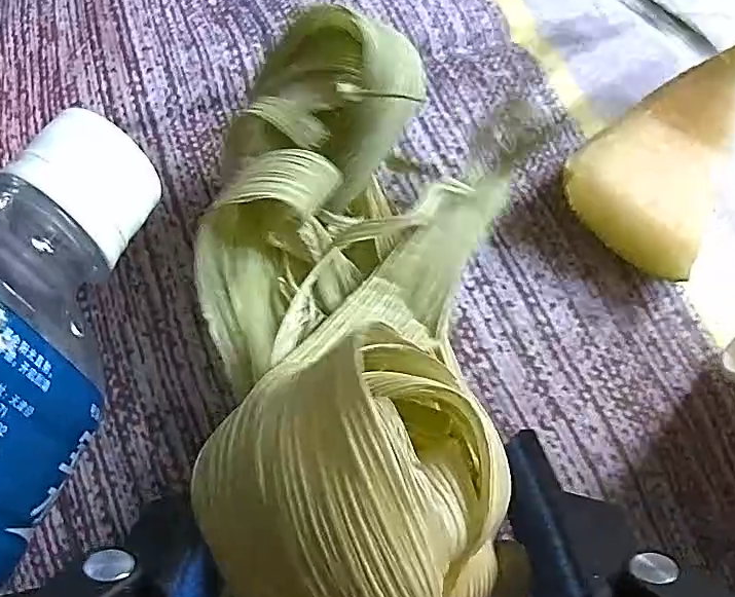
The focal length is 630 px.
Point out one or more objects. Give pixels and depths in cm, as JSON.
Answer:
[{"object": "corn husks", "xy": [344, 447], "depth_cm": 7.7}]

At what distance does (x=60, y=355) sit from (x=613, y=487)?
122 millimetres

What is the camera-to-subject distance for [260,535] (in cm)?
7.9

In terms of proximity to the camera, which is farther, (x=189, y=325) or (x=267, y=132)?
(x=189, y=325)

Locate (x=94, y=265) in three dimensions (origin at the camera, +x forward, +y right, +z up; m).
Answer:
(0.111, -0.051, 0.006)

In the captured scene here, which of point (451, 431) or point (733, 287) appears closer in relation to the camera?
point (451, 431)

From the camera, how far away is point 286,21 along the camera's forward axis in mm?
187

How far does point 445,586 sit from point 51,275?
0.081 m

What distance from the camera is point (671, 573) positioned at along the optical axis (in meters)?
0.071

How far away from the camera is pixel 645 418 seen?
0.477 feet

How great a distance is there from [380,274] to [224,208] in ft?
0.104

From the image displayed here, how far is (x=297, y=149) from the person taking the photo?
121 millimetres

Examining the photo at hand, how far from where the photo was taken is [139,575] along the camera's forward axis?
74 millimetres

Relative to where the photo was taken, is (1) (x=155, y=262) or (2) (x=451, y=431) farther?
(1) (x=155, y=262)

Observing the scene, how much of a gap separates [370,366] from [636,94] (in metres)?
0.162

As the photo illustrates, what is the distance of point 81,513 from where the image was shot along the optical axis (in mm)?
122

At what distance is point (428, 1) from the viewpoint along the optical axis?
0.658ft

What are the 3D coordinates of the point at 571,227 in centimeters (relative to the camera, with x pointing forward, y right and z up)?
(16.7, 5.6, 2.0)
